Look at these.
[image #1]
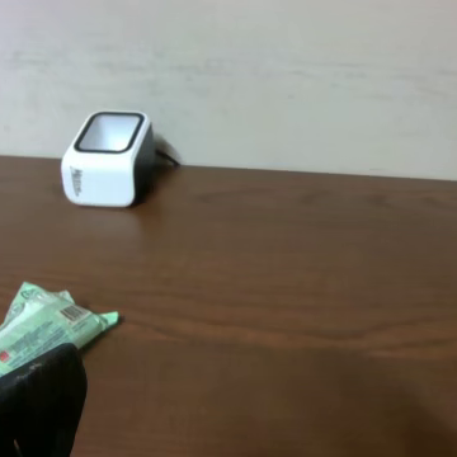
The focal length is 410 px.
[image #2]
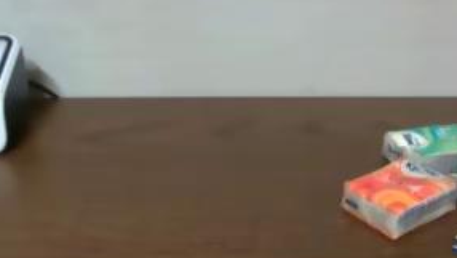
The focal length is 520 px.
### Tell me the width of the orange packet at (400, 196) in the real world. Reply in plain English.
Best guess: 2.7 inches.

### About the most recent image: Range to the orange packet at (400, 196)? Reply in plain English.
The camera is 14.9 inches from the orange packet at (400, 196).

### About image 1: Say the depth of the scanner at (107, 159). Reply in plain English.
That's 18.7 inches.

